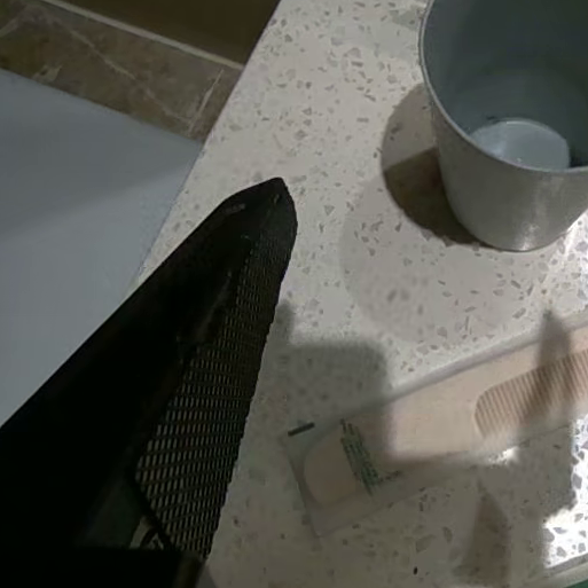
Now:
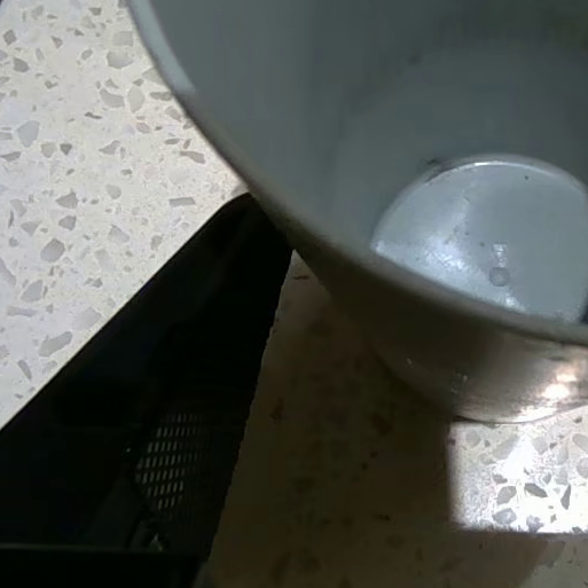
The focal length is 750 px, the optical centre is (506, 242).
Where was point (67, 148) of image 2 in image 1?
[308, 85]
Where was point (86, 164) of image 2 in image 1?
[317, 94]
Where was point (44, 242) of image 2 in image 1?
[295, 130]
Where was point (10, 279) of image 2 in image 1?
[279, 146]
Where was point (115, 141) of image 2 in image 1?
[332, 84]
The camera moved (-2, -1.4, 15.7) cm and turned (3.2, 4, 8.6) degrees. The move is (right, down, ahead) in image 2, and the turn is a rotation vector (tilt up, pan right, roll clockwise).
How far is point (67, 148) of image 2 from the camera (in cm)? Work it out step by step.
Match in image 1: (308, 85)
Lens distortion: small
Without the rotation = (308, 85) rotated by (-3.2, -4, -8.6) degrees = (234, 161)
Disparity in x = 234 - 67 = 167 px
Pixels from centre = 234 - 506 = -272 px
Depth = (focal length * move right - pixels from centre * move ahead) / disparity = (750 * (-2) - (-272) * 15.7) / 167 = (-1500 - (-4270.4)) / 167 = 2770.4 / 167 = 16.6 cm
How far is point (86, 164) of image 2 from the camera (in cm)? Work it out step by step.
Match in image 1: (317, 94)
Lens distortion: small
Without the rotation = (317, 94) rotated by (-3.2, -4, -8.6) degrees = (245, 168)
Disparity in x = 245 - 86 = 159 px
Pixels from centre = 245 - 506 = -261 px
Depth = (focal length * move right - pixels from centre * move ahead) / disparity = (750 * (-2) - (-261) * 15.7) / 159 = (-1500 - (-4097.7)) / 159 = 2597.7 / 159 = 16.3 cm
